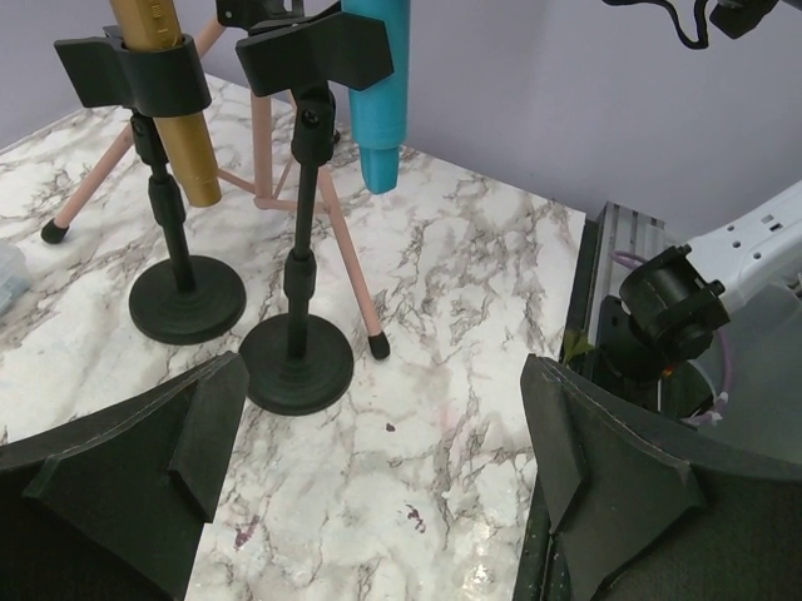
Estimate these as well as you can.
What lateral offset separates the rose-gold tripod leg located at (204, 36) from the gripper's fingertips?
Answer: left 16.2 centimetres
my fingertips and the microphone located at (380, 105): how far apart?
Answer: about 16.7 centimetres
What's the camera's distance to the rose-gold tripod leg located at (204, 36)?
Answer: about 41.1 centimetres
